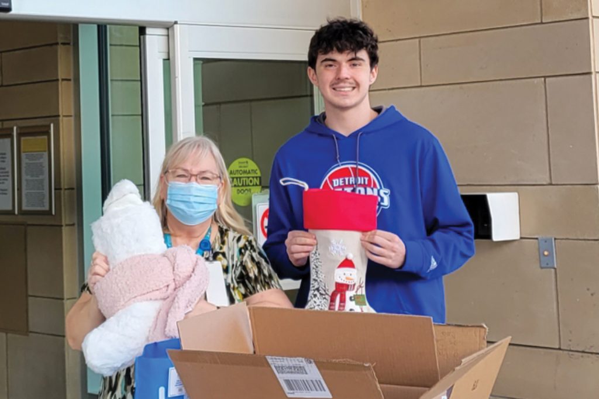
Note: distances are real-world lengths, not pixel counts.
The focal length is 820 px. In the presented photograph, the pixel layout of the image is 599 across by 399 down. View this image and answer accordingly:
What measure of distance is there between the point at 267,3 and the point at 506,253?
148 cm

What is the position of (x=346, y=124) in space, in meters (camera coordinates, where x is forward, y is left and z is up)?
(2.28, -0.13, 0.21)

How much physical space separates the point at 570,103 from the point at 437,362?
2168 mm

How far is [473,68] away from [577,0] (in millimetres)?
499

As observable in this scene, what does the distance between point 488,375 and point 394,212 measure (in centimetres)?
82

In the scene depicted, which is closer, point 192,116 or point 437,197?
point 437,197

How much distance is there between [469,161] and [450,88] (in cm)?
34

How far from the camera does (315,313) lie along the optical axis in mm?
1421

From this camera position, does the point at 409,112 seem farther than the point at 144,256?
Yes

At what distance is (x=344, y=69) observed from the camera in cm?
218

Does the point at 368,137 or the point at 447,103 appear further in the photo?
the point at 447,103

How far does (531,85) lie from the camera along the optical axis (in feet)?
11.0

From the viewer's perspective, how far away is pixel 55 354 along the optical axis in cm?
476

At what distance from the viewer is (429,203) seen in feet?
7.21

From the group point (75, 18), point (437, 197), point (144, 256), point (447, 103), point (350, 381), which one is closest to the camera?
point (350, 381)

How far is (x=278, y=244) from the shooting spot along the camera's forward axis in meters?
2.30

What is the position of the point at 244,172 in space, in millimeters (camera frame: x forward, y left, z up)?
(3545, 237, 118)

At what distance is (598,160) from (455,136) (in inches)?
24.4

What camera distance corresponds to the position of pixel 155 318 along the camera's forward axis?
66.5 inches

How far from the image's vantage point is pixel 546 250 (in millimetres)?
3309

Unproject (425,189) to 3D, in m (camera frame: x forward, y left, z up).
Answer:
(2.20, -0.34, 0.03)

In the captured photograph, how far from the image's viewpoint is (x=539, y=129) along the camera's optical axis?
332 centimetres

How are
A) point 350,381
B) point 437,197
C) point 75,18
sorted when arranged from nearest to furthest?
point 350,381, point 437,197, point 75,18
